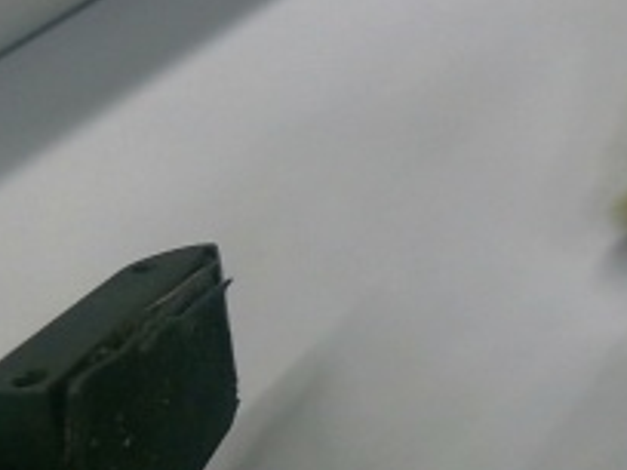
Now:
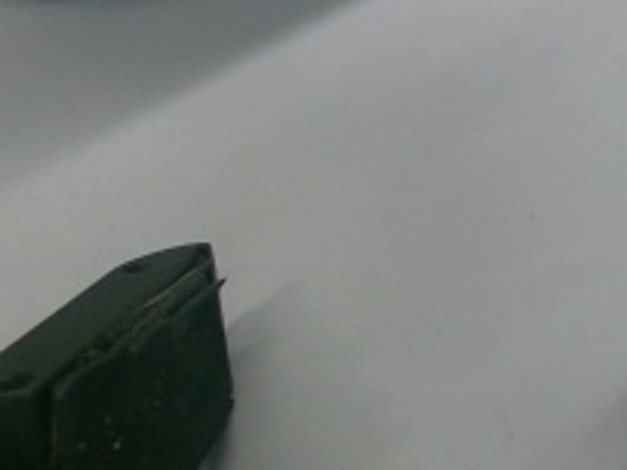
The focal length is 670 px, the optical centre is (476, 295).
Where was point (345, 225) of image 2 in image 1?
hidden
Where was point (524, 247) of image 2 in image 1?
hidden
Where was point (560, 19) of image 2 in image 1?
[233, 155]
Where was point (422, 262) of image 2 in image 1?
hidden
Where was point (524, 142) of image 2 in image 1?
hidden
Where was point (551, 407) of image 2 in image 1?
out of view
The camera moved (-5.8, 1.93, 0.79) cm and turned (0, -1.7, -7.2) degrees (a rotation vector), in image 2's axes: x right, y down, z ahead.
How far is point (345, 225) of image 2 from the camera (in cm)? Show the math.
In image 1: hidden, so can't triangulate
Depth by eye ≈ 10.9 cm
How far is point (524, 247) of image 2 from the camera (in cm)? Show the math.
In image 1: hidden, so can't triangulate
Depth by eye ≈ 10.9 cm
